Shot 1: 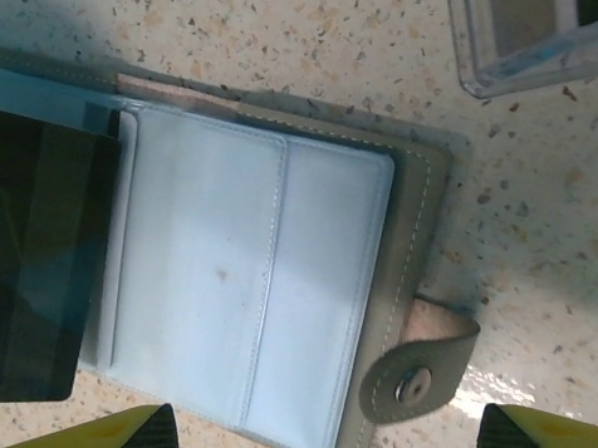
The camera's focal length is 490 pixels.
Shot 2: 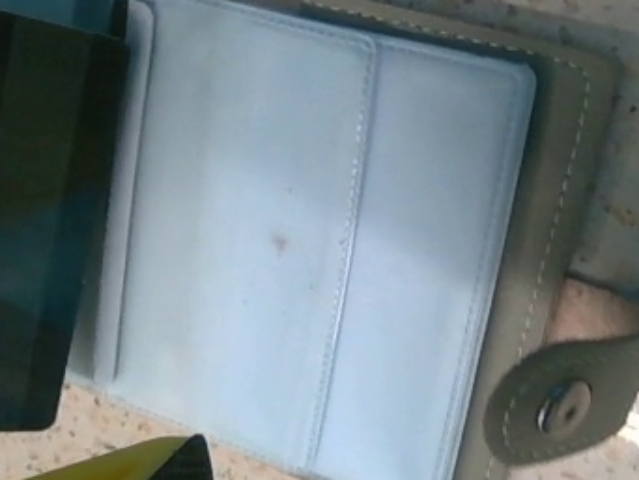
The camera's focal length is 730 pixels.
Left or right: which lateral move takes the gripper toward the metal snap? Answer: right
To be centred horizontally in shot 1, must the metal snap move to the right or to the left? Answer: left
